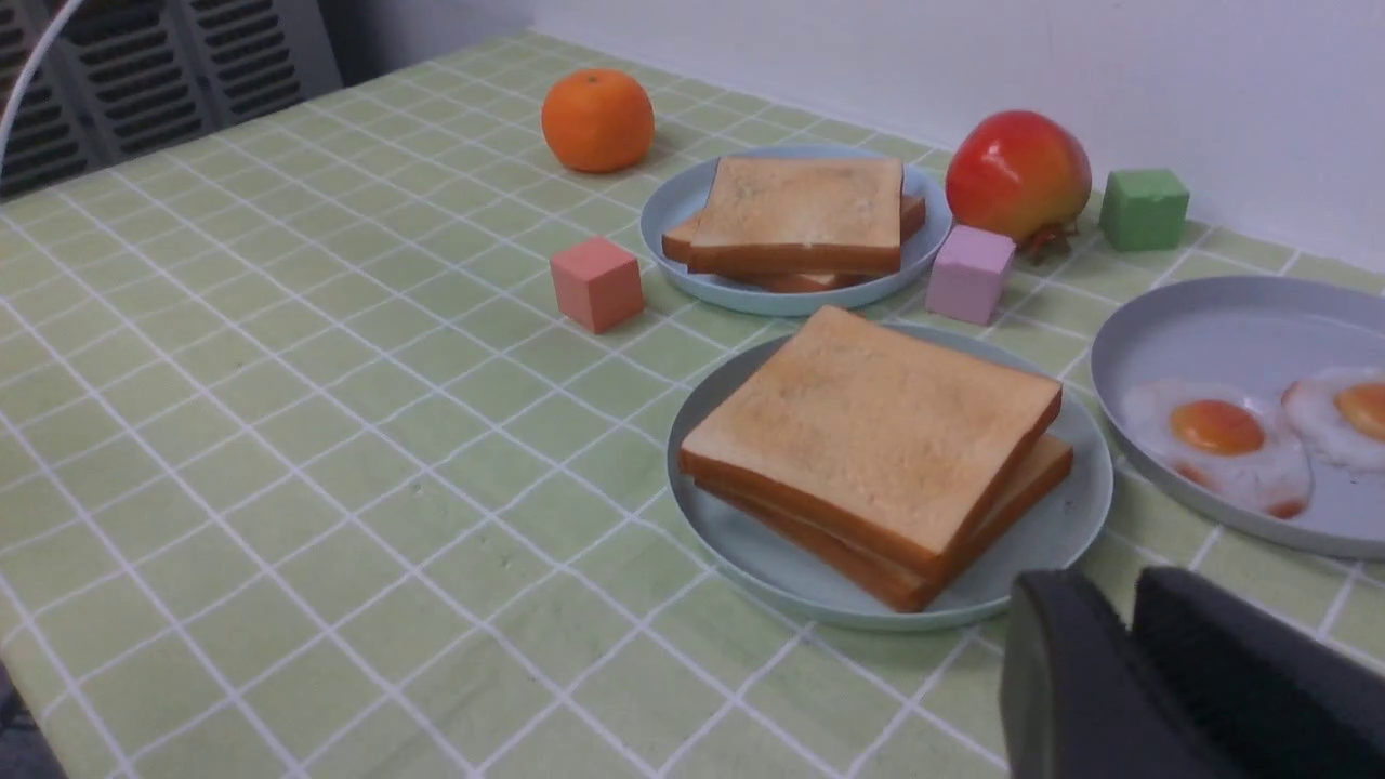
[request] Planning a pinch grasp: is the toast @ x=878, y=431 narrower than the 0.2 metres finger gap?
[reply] Yes.
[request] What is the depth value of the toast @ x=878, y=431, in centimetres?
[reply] The toast @ x=878, y=431 sits about 39.1 centimetres away.
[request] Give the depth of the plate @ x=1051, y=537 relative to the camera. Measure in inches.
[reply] Roughly 15.6 inches from the viewpoint.
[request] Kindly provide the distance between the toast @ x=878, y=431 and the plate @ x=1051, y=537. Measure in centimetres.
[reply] roughly 8.2 centimetres
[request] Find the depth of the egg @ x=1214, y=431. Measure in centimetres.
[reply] I'd estimate 42.7 centimetres.
